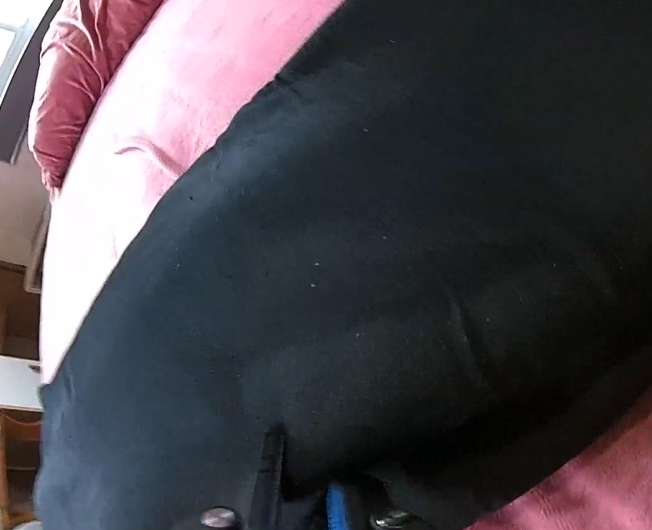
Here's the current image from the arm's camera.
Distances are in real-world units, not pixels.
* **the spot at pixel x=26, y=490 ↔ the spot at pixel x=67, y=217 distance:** 138.6 cm
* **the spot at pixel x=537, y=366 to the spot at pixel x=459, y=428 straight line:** 2.8 cm
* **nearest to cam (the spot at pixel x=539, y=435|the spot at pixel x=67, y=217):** The spot at pixel x=539, y=435
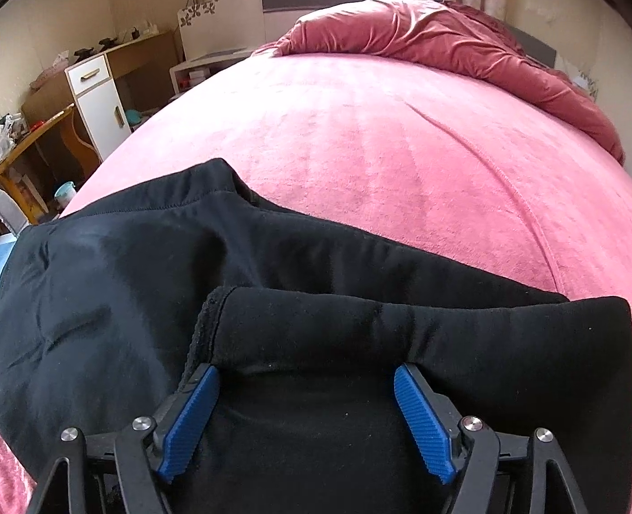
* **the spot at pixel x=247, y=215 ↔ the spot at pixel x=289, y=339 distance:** 7.8 cm
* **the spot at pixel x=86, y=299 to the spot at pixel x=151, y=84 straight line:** 204.1 cm
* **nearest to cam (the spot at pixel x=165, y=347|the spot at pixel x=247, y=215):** The spot at pixel x=165, y=347
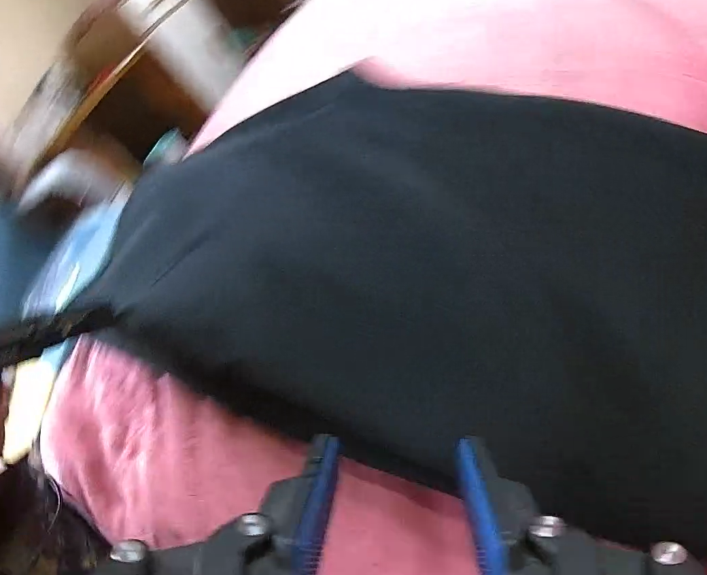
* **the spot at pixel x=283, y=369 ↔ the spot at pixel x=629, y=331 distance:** 14.5 cm
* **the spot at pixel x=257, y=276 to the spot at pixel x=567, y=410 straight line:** 15.9 cm
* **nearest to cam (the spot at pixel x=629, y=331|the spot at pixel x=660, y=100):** The spot at pixel x=629, y=331
